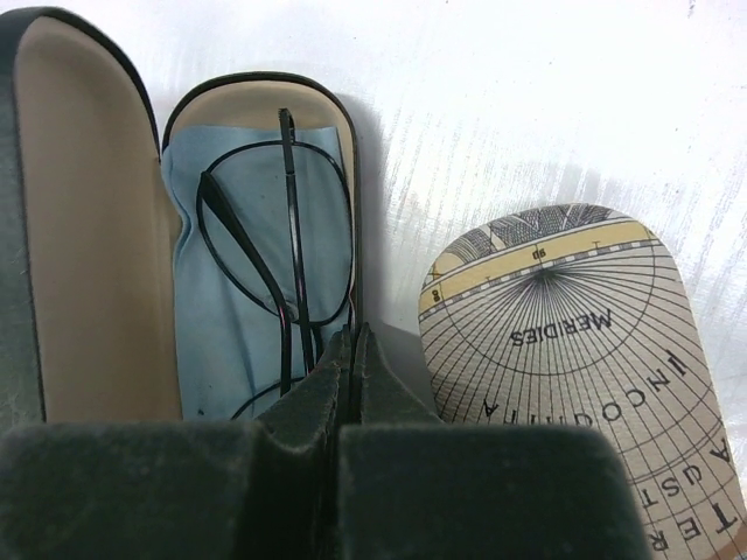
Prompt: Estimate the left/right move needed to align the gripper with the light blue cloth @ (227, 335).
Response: left 4.0cm

